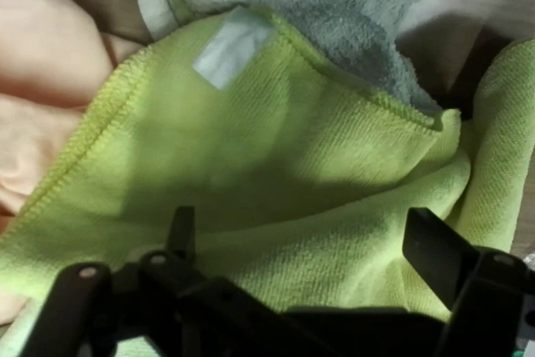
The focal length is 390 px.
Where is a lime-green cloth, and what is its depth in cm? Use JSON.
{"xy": [300, 159], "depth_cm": 17.8}
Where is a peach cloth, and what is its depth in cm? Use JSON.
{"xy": [0, 58], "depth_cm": 16.7}
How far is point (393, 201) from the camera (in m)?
0.18
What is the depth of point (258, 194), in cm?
17.8
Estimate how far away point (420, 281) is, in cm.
18.9
